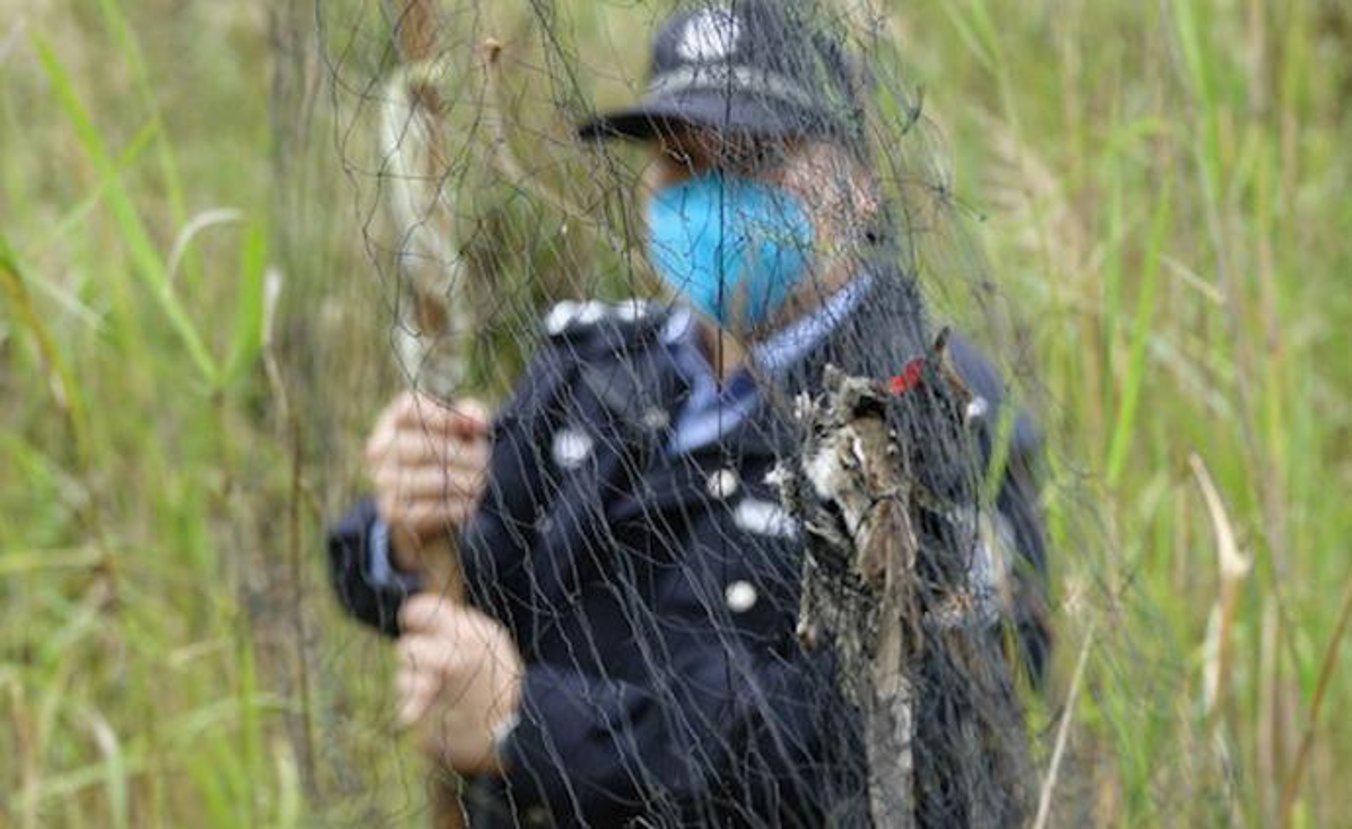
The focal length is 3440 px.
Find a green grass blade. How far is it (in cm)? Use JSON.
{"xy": [126, 210], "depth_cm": 390.1}
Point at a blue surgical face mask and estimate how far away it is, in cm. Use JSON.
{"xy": [729, 245], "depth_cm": 274.3}
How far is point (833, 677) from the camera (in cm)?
278.1
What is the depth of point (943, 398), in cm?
278.4
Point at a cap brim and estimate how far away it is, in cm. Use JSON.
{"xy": [696, 116], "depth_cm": 278.5}
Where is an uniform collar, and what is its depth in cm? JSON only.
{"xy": [761, 367], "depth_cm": 275.4}
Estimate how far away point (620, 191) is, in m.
2.716
